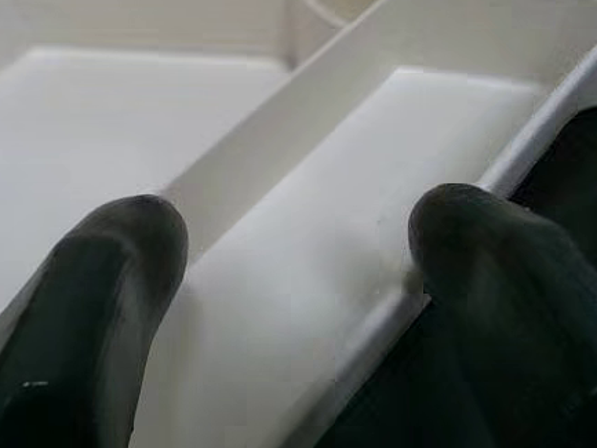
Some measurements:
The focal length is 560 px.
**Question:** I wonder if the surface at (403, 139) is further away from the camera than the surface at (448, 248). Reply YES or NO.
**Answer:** YES

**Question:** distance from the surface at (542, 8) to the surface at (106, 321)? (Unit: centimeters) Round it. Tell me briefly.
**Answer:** Best guess: 14 centimetres.

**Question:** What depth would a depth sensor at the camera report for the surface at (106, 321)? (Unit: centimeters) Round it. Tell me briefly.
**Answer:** Looks like 6 centimetres.

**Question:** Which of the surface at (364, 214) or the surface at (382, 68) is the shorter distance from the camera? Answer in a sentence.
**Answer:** The surface at (364, 214) is nearer the lens.

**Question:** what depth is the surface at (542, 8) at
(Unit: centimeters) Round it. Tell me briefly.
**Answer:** Roughly 15 centimetres.

